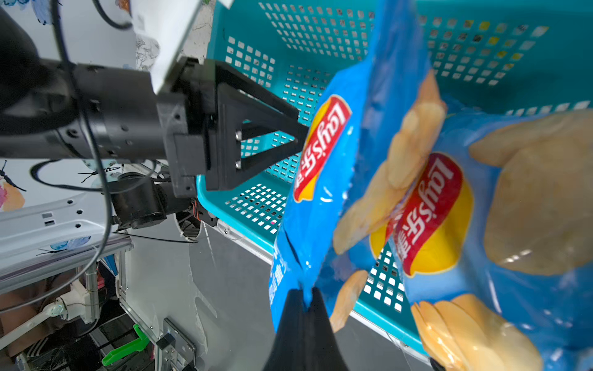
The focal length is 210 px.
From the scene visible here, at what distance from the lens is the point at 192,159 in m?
0.130

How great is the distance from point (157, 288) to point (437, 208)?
74.4 centimetres

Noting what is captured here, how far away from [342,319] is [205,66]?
17.1 centimetres

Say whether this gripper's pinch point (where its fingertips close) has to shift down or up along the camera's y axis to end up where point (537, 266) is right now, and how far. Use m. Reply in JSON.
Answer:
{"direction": "up", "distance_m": 0.020}

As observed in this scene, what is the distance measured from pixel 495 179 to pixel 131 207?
444 millimetres

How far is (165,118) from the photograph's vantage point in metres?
0.113

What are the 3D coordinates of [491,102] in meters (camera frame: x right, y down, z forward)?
(0.196, -0.078, 0.210)

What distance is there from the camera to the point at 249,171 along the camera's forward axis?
6.15 inches

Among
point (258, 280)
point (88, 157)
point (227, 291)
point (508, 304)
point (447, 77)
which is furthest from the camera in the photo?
point (227, 291)

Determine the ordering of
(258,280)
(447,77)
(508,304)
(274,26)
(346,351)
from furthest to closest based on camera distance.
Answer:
(258,280), (346,351), (274,26), (447,77), (508,304)

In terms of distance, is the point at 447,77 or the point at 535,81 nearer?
the point at 535,81

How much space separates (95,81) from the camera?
4.47 inches

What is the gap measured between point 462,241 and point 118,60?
773 millimetres

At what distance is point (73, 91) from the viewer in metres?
0.107

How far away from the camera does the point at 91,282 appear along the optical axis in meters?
0.919

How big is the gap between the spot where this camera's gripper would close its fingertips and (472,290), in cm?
8.7

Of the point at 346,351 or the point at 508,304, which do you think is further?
the point at 346,351

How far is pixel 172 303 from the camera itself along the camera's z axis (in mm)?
580

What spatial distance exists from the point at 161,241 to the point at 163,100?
57.4 centimetres

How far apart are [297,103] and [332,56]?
3.06 inches

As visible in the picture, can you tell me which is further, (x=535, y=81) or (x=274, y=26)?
(x=274, y=26)

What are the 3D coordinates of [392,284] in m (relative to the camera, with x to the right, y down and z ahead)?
(0.108, 0.106, 0.236)

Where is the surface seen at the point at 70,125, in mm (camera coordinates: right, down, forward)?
(-122, -30, 111)

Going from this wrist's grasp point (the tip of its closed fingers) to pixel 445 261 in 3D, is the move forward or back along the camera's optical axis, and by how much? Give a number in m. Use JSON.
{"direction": "forward", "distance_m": 0.026}

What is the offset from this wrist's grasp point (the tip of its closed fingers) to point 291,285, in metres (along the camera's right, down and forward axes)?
(-0.004, -0.011, -0.008)

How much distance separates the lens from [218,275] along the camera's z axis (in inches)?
18.40

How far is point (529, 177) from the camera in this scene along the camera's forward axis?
85 millimetres
